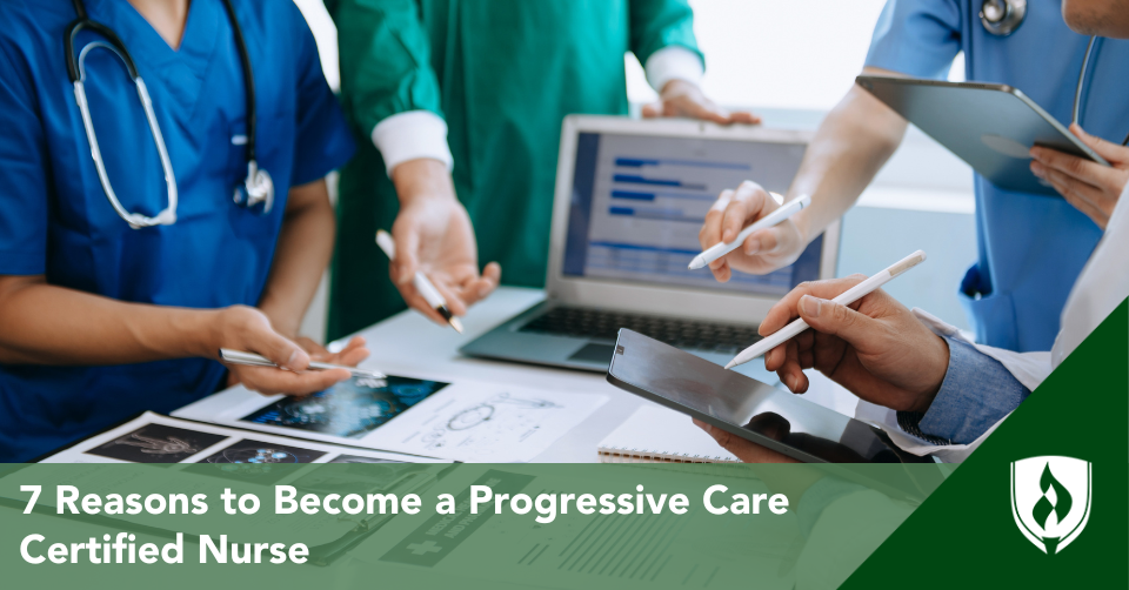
the tablet near (747,404) / the silver pen near (313,364) larger	The tablet.
range to the laptop keyboard near (643,326)	111cm.
estimated 3D distance, the spiral notebook near (661,440) to the medical scan printout near (409,415)	20cm.
